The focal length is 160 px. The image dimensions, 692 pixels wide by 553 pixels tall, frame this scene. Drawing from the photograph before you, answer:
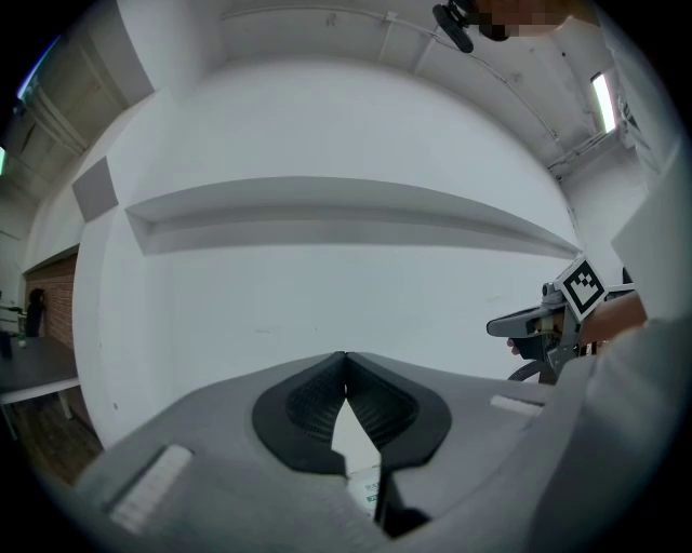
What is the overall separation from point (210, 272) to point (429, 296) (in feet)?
2.789

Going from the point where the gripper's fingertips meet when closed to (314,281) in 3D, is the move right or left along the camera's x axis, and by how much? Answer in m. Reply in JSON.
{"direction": "left", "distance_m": 0.116}

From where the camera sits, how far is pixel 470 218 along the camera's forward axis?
73.6 cm

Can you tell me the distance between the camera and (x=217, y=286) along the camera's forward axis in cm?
49.0

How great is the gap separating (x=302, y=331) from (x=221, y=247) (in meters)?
0.427

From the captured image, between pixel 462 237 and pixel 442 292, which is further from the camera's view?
pixel 462 237

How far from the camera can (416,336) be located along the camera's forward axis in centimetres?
58.1

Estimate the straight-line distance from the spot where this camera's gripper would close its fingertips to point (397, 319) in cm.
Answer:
51.8

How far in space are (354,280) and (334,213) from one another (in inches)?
10.77

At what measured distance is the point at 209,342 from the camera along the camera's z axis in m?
0.447

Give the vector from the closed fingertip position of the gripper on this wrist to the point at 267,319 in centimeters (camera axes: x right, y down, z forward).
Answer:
(-26.7, 9.8, 39.3)

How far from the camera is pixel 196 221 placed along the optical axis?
510 millimetres

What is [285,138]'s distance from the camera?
0.457 meters

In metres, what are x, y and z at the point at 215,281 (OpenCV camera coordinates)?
(-0.461, 0.027, 0.492)

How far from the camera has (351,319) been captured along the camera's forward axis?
1.809ft

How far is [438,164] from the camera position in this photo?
0.566 metres

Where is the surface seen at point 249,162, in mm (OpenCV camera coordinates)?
(-306, -355, 416)

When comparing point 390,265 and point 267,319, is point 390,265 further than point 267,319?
Yes

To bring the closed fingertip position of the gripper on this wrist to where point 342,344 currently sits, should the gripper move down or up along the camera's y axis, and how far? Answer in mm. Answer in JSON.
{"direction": "down", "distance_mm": 187}

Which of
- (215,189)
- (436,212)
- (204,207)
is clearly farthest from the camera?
(436,212)

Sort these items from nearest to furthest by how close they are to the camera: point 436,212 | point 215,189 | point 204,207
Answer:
point 215,189 < point 204,207 < point 436,212

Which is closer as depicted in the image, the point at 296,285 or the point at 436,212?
the point at 296,285

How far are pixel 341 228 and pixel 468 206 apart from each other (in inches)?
23.55

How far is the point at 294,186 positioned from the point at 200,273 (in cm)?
46.5

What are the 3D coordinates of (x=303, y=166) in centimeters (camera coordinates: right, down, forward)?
(-13.0, -33.1, 44.3)

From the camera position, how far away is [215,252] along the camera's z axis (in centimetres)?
50.9

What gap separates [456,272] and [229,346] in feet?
3.175
